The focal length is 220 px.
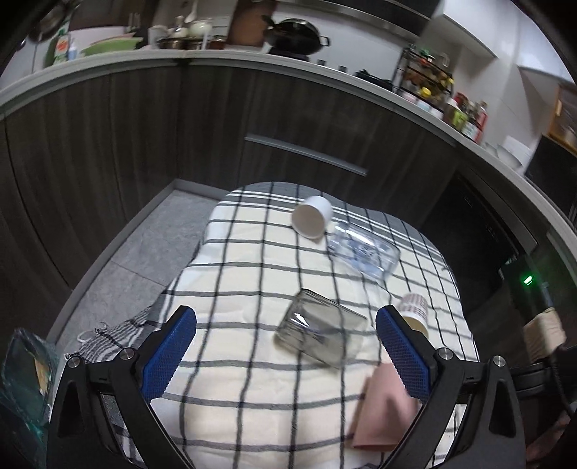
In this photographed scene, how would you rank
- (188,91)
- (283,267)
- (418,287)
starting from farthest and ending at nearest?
(188,91)
(418,287)
(283,267)

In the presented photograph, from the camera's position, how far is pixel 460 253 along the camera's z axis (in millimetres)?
694

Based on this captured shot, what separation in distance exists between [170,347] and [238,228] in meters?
0.33

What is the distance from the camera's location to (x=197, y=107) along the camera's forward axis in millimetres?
854

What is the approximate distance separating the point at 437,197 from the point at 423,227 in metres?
0.18

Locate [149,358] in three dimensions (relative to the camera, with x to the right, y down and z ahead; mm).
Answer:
(-51, 43, 63)

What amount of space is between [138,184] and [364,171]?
41.33 inches

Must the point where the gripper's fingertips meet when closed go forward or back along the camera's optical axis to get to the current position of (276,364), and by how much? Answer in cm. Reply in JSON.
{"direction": "forward", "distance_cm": 10.8}

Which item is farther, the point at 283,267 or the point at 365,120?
the point at 365,120

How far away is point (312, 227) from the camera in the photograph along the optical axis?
0.40 meters

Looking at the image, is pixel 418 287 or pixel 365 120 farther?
pixel 365 120

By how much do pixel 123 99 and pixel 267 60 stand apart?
0.58 meters

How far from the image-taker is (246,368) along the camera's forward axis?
22.6 centimetres

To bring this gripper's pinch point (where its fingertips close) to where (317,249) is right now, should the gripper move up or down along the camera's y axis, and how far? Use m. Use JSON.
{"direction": "up", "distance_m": 0.026}

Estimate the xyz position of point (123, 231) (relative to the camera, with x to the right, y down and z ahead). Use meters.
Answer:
(-0.736, -0.060, 0.800)

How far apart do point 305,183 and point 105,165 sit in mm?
893

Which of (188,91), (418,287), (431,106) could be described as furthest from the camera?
(431,106)

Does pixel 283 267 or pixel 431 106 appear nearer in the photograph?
pixel 283 267

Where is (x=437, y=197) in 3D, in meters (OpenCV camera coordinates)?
(0.770, -0.243, 0.922)

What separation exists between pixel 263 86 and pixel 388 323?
991mm

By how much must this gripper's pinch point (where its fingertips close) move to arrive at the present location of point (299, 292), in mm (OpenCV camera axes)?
(16, 24, 134)

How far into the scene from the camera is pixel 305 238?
0.42m

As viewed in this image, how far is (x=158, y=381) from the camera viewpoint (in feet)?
0.21

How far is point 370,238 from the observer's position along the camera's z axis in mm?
360

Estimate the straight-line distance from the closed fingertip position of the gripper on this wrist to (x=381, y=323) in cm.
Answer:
5.7

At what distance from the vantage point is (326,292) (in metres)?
0.34

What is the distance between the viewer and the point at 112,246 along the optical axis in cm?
74.7
